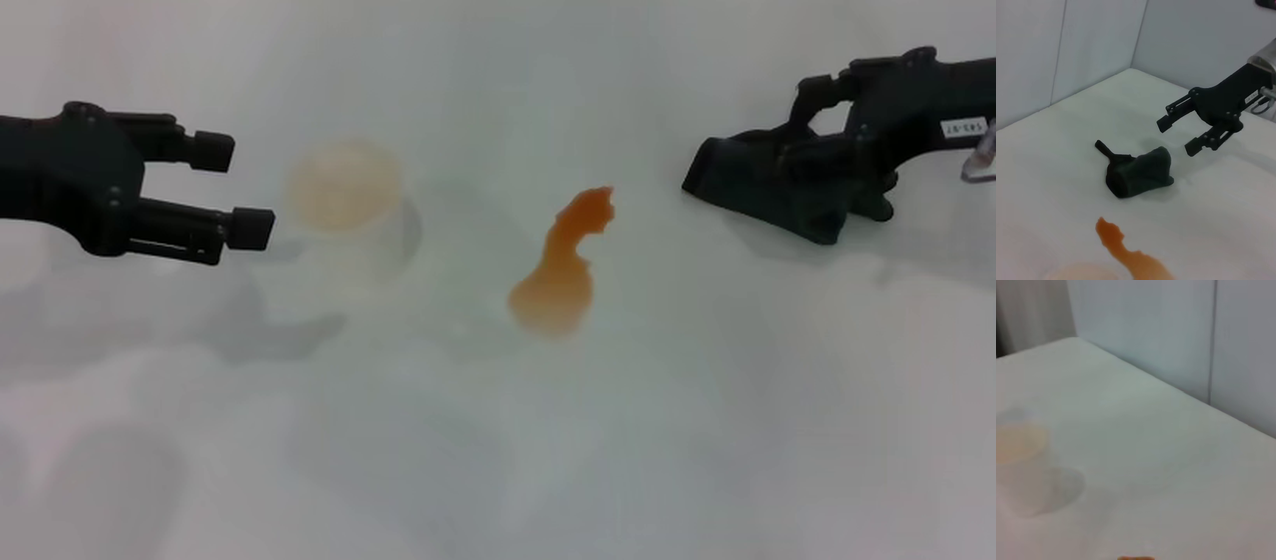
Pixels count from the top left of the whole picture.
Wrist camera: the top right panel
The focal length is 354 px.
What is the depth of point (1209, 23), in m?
0.862
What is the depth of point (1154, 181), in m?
0.534
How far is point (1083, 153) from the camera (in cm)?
57.6
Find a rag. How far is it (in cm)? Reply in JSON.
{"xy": [1140, 172], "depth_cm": 52.6}
